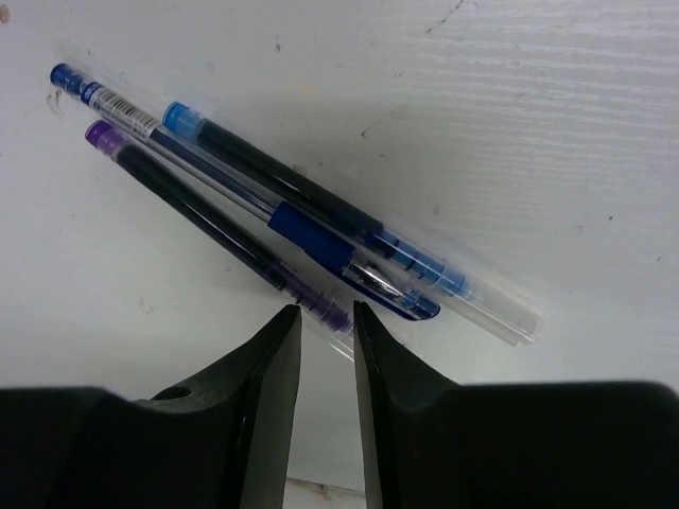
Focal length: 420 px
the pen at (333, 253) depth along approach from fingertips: 9 millimeters.
